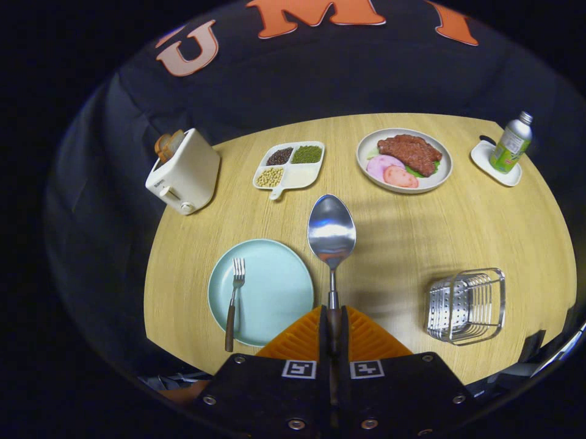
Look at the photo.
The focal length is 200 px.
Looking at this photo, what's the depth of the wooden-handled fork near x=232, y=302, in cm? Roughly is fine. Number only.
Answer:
32
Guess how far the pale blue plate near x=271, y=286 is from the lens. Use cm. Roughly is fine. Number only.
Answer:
33
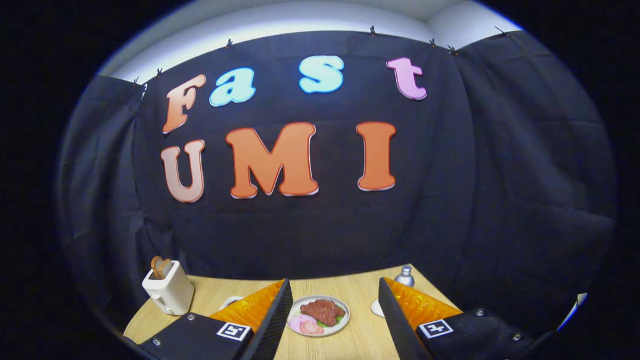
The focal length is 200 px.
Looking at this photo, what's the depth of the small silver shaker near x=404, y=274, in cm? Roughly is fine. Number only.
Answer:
43
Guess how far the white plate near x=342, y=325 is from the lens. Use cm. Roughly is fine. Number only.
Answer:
40
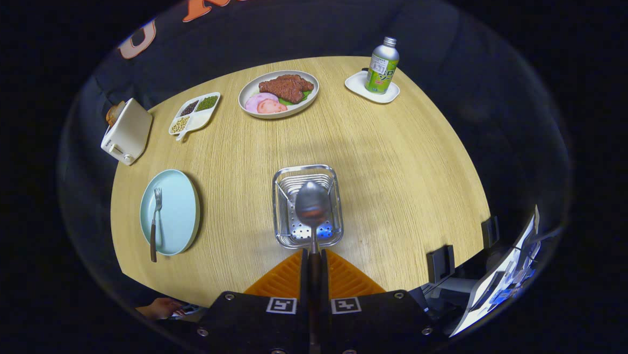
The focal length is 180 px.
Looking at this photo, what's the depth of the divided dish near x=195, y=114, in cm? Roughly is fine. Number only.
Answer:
40
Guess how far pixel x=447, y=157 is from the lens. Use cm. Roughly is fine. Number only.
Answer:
33
